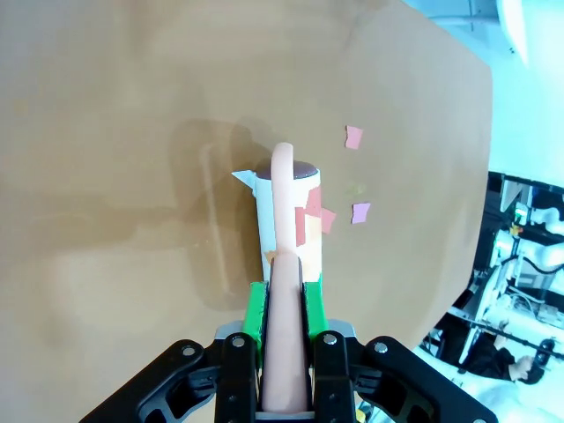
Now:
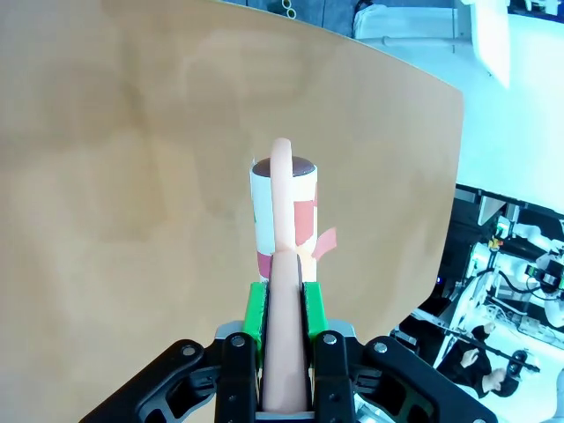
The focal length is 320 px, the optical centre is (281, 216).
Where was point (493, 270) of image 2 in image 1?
[516, 257]
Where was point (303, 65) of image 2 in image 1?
[346, 18]
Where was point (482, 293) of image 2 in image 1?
[503, 283]
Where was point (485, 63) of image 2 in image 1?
[509, 38]
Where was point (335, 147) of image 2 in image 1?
[384, 119]
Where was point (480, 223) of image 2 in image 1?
[502, 209]
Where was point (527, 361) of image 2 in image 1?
[555, 350]
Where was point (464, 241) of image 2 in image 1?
[487, 229]
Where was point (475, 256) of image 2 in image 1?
[498, 244]
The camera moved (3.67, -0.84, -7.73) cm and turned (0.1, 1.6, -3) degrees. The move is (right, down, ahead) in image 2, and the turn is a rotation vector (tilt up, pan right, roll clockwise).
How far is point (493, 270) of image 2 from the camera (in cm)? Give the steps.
Match in image 1: (516, 257)
Lens distortion: too large to triangulate
Estimated depth ≈ 150.0 cm
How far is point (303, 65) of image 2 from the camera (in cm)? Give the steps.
Match in image 1: (346, 18)
Lens distortion: too large to triangulate
Estimated depth ≈ 32.5 cm
